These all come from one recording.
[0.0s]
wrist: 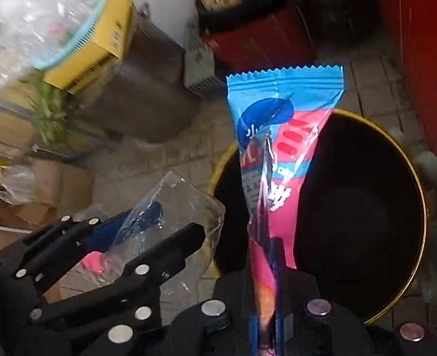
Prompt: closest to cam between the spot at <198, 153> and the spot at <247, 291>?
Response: spot at <247, 291>

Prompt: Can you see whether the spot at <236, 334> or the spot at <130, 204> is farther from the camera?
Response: spot at <130, 204>

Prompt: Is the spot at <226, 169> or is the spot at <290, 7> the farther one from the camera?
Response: spot at <290, 7>

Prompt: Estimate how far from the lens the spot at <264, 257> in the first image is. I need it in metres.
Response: 0.09

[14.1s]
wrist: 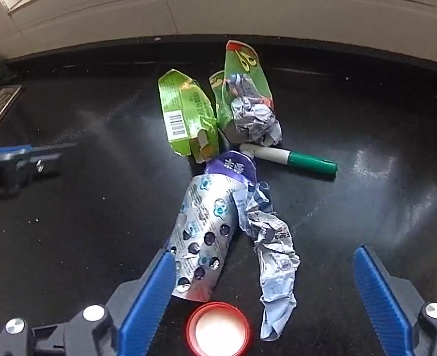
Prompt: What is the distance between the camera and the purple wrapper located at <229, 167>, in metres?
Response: 0.28

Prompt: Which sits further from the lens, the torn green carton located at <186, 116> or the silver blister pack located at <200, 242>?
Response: torn green carton

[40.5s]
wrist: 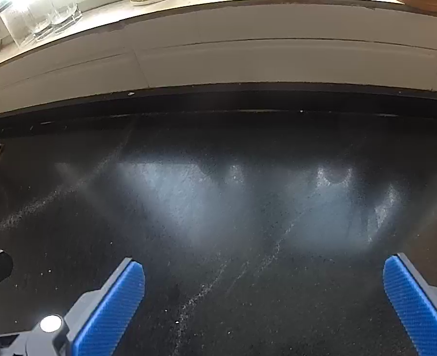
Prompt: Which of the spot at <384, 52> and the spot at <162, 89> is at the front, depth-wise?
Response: spot at <384, 52>

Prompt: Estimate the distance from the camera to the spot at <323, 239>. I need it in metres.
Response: 0.31

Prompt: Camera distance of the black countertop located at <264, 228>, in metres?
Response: 0.34

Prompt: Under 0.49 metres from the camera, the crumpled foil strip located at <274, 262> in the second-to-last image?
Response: yes

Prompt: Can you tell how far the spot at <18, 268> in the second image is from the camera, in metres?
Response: 0.31

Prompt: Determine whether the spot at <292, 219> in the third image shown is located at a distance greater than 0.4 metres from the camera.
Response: no

